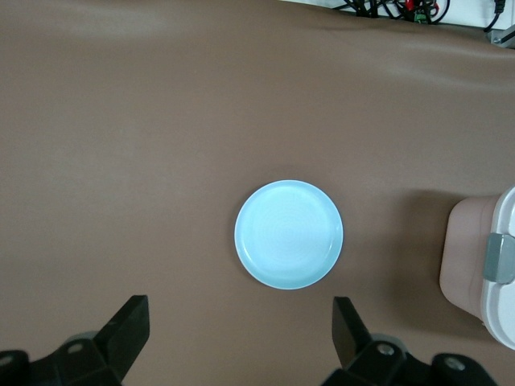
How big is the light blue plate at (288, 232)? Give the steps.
Actual size ≈ 18.6 cm
Edges: (289, 180), (289, 289)
Apparent size = 289 - 180 = 109 px
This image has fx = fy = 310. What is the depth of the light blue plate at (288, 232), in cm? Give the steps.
Distance from the camera = focal length · actual size / apparent size = 310 · 18.6 / 109 = 52.9 cm
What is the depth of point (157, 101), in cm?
54.0
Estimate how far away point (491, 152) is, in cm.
58.1
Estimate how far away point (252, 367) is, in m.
0.537
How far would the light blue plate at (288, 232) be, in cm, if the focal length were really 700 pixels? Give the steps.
Distance from the camera = focal length · actual size / apparent size = 700 · 18.6 / 109 = 119.4 cm
